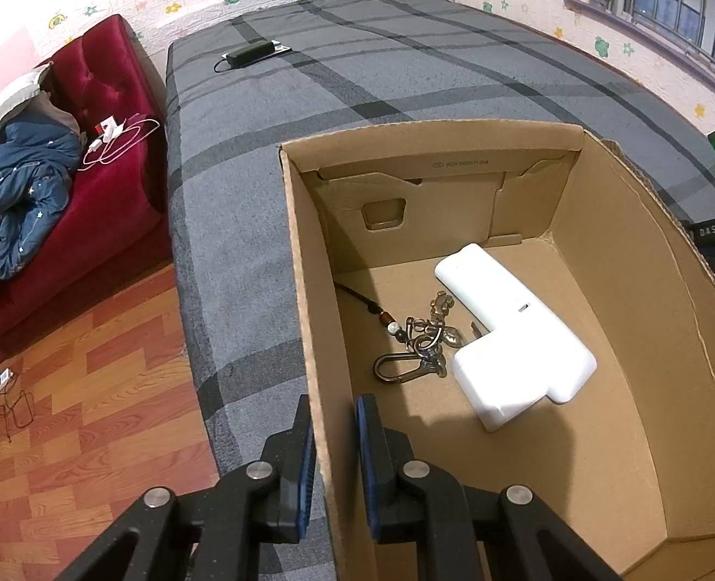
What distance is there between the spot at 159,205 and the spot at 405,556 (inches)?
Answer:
41.8 in
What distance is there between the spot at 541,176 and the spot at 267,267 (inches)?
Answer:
9.0 in
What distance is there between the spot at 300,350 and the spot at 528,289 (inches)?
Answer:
6.6 in
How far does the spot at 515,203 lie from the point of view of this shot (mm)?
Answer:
234 mm
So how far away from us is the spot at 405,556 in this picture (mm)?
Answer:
140 mm
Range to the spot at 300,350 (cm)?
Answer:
22.1 cm
